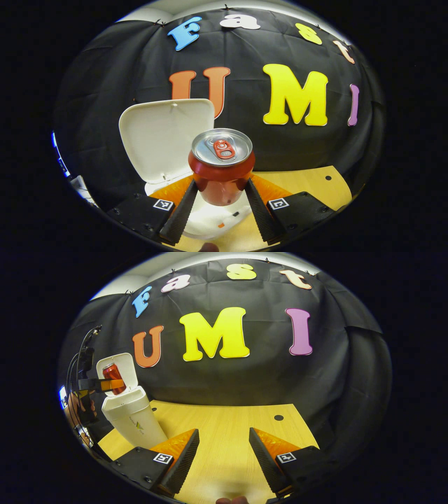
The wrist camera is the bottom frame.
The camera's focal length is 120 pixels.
### How far does the camera sit from the wooden table at pixel x=228, y=448? Give it in inches. Return JSON.
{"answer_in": 15.7}

### Could you work out the distance between point x=267, y=375 and point x=255, y=459? Give it in inches. Return JSON.
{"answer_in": 18.5}

### Camera-to-point x=214, y=430 range? Give it in inches. Return JSON.
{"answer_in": 20.3}

### If you measured from the camera, would point x=255, y=459 or point x=267, y=375 be closer? Return JSON.
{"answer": "point x=255, y=459"}

